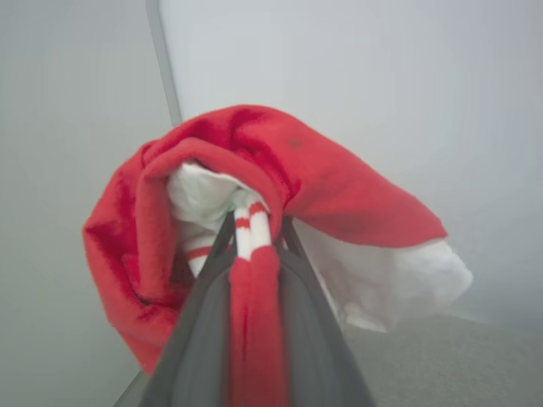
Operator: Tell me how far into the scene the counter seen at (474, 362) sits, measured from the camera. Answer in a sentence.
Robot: The estimated depth of the counter seen at (474, 362) from the camera is 32.8 centimetres.
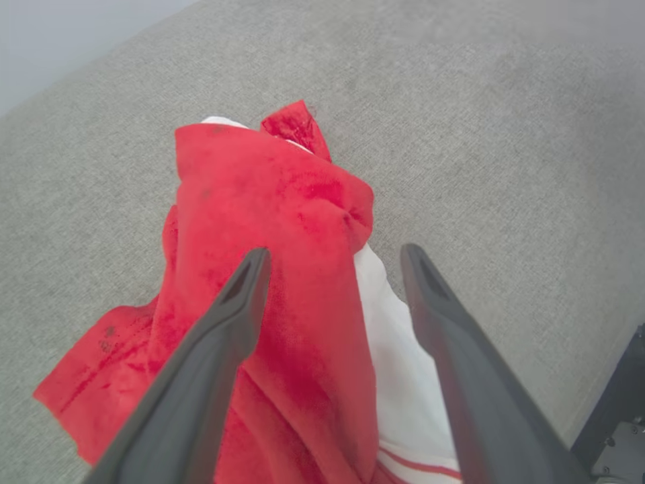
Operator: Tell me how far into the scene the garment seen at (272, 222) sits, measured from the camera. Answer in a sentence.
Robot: The estimated depth of the garment seen at (272, 222) from the camera is 14.6 centimetres.
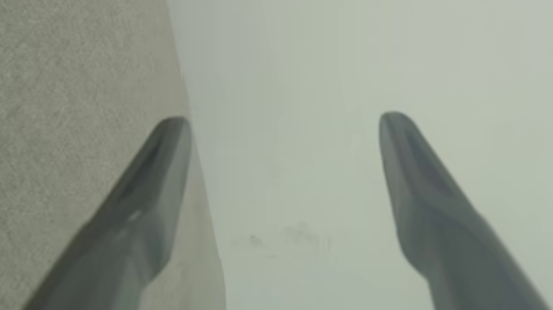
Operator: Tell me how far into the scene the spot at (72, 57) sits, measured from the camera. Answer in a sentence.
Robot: The estimated depth of the spot at (72, 57) from the camera is 22.8 centimetres.
